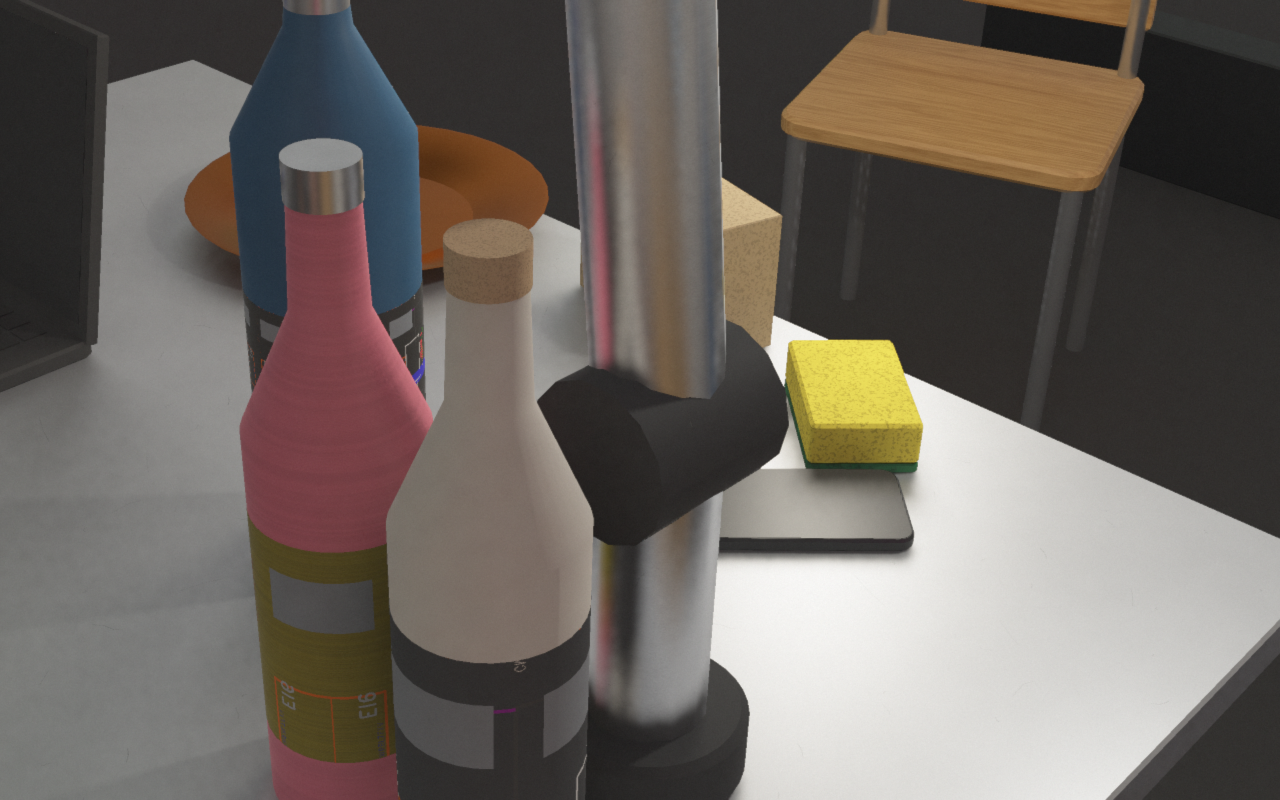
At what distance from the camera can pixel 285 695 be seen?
0.73 metres

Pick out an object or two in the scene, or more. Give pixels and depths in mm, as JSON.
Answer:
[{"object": "phone", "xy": [816, 511], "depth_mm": 966}]

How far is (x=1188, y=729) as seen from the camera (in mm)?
850

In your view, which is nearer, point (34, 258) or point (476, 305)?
point (476, 305)

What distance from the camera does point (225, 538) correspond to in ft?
3.07

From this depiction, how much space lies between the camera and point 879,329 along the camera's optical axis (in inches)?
111.42

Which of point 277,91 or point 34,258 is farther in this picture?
point 34,258

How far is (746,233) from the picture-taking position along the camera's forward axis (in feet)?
3.55

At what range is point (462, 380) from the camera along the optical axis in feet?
1.95

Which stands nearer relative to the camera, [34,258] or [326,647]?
[326,647]

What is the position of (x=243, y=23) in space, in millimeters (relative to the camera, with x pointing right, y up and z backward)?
(-896, 851, -3943)

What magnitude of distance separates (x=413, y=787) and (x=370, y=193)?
0.28 meters

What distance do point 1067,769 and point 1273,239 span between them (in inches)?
102.31

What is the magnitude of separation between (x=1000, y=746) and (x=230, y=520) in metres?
0.42

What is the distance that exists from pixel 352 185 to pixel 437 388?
1.486ft

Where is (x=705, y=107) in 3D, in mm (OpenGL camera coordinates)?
(24, 106, -632)

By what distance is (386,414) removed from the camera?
66.8 cm

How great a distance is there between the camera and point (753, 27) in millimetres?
4054
